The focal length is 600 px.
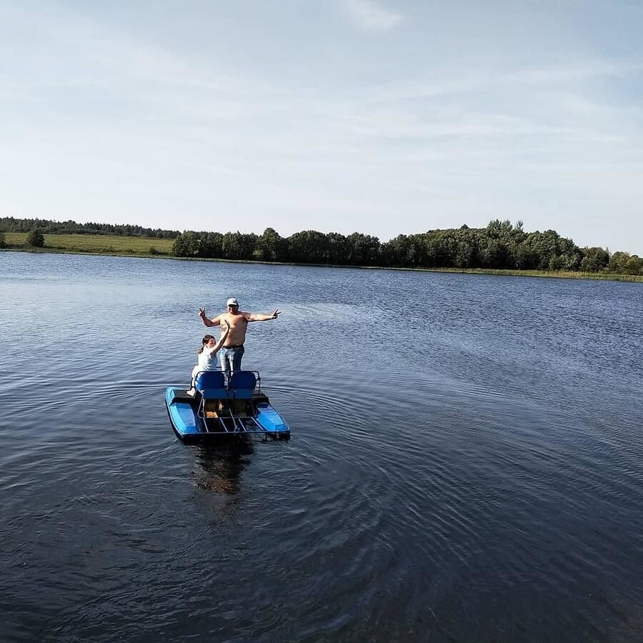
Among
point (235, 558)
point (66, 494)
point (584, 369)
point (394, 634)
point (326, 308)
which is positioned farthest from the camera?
point (326, 308)

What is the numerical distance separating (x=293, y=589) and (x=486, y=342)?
79.2ft

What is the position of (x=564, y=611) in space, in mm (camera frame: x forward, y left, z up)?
(7875, -3181, -3809)

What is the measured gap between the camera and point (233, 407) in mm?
14086

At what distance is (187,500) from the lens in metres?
10.2

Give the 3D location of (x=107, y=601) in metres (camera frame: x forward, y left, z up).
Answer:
(7.37, 2.63, -3.43)

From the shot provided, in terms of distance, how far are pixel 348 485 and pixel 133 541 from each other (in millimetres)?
4118

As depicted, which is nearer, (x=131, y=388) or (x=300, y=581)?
(x=300, y=581)

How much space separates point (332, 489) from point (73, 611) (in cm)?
502

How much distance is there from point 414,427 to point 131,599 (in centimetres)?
907

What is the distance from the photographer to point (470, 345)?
95.0ft

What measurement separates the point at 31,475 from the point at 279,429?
5.02 meters

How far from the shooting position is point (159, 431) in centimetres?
1355

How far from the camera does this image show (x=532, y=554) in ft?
30.5

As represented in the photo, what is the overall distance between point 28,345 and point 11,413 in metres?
9.38

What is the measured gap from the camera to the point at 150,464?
38.0 ft

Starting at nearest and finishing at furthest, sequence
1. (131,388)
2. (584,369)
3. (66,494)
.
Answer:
(66,494) < (131,388) < (584,369)

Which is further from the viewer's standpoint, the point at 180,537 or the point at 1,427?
the point at 1,427

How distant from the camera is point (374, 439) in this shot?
14.0 metres

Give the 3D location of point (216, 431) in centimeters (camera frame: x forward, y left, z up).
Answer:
(1309, 230, -241)

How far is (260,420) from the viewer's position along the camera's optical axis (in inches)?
545

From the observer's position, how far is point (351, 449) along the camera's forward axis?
13180mm

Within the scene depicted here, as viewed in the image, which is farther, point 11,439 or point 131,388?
point 131,388
